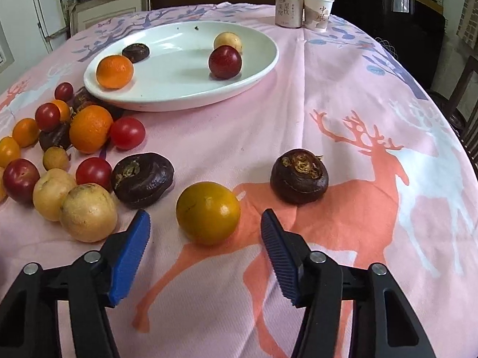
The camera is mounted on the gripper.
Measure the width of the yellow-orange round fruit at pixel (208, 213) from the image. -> 4 centimeters
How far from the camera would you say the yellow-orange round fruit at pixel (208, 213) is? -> 12 centimeters
